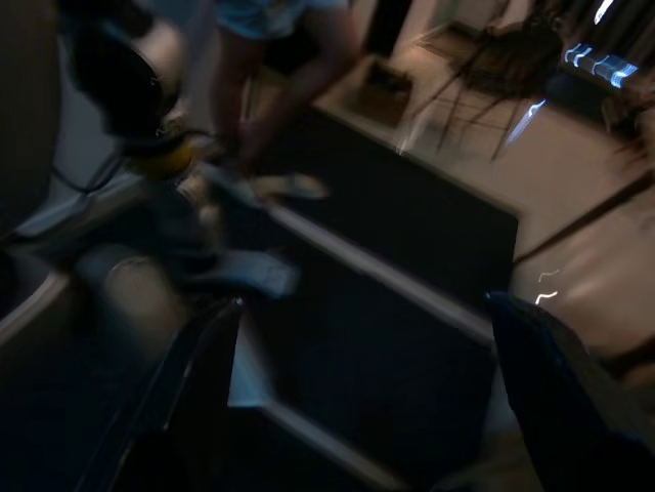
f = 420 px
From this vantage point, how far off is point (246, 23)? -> 44.1 inches.
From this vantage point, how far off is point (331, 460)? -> 36.1 inches.
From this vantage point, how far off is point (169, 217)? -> 16.4 inches.
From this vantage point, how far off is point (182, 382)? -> 2.9 inches.
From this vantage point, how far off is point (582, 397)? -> 2.7 inches.
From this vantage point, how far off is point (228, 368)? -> 4.0 inches.
